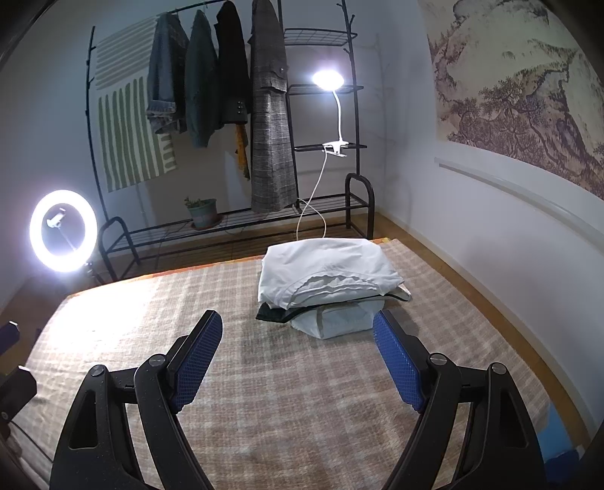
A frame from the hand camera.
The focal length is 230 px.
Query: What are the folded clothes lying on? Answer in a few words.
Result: A checked cloth cover
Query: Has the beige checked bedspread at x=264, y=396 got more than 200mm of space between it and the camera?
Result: Yes
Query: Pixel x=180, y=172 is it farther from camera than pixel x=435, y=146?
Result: Yes
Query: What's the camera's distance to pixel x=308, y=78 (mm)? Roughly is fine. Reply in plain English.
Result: The depth of pixel x=308, y=78 is 1159mm.
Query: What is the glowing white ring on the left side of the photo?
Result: It is a ring light that is switched on.
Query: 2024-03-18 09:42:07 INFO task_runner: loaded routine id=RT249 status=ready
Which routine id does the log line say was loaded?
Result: The log line says routine RT249 was loaded.
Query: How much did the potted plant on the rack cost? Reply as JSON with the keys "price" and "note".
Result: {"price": null, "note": "The photo can't show what the plant cost."}
